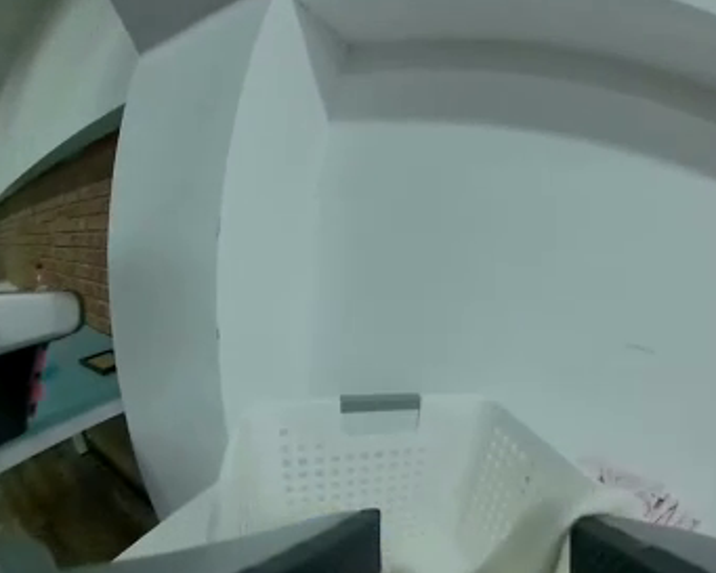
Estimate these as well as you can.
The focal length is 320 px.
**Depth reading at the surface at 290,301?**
Estimated at 586 millimetres.

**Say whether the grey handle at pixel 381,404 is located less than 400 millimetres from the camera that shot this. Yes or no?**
yes

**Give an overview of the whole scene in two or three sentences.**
A white perforated basket with a grey piece on its rim sits inside a white, box-like space, with the dark tips of a gripper in front of it. Something white and a patch with reddish markings are at the lower right. On the left, past the white panel, there is a brick wall and a pale blue-green surface with a few items on it.

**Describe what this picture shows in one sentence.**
A gripper with dark fingertips is held over a white plastic basket with small holes, set against plain white walls.

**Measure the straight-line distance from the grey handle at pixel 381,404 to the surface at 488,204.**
Roughly 335 millimetres.

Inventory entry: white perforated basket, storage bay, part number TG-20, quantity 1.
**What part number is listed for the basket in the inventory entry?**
TG-20

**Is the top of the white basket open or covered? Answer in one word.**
Open

